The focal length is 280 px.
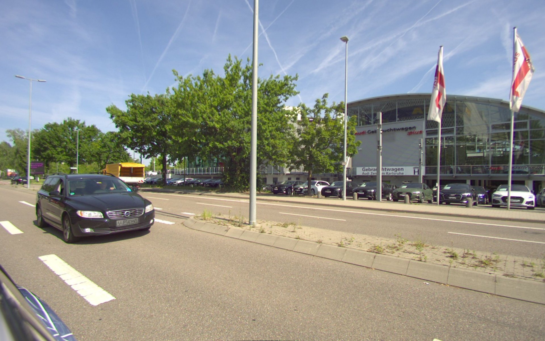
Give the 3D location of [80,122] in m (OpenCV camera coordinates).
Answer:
(-43.58, -10.57, 65.60)

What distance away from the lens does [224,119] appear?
2479 centimetres

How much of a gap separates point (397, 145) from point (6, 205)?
35.8m

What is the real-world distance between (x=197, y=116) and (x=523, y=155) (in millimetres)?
61815

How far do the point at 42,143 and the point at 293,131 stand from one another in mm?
57583

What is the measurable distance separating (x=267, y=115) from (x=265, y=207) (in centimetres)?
1022

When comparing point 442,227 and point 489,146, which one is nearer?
point 442,227

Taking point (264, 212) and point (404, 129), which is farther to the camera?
point (404, 129)

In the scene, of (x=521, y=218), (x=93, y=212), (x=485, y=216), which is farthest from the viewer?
(x=485, y=216)

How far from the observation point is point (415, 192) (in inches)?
723

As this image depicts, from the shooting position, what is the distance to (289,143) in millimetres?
22001

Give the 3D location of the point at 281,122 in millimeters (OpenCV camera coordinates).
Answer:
(1252, -4373, 26799)

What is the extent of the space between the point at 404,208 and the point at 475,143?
71.6 feet

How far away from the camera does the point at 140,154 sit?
3733cm

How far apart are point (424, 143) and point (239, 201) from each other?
24.7 m

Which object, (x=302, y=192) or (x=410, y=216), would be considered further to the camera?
(x=302, y=192)

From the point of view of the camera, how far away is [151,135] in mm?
31105

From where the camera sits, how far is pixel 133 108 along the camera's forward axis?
103 ft

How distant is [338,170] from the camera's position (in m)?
21.2

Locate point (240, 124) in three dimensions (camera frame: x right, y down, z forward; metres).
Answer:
(-2.28, -3.62, 23.38)

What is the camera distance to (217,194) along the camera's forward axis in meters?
24.8

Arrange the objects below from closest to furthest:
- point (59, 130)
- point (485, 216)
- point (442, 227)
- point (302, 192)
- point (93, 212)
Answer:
point (93, 212), point (442, 227), point (485, 216), point (302, 192), point (59, 130)

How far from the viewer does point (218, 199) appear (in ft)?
67.2
